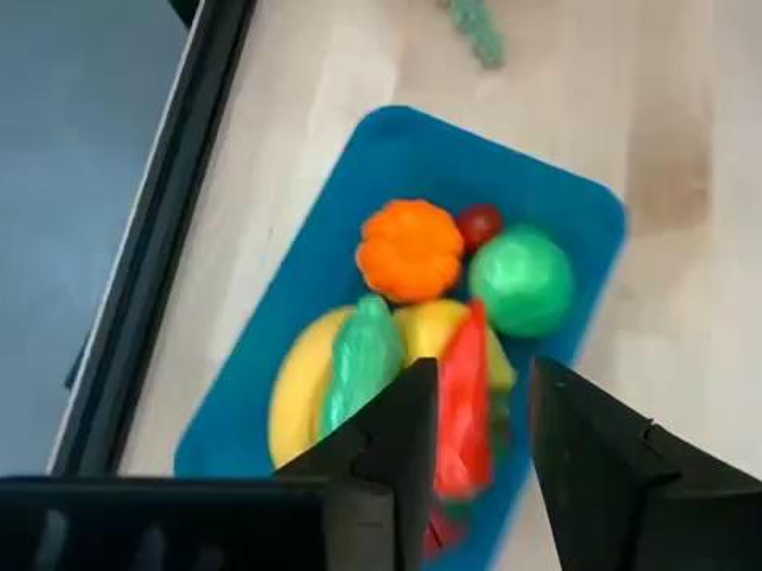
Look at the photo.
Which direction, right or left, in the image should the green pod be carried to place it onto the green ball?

right

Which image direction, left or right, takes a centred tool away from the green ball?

left

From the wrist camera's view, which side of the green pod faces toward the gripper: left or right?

right

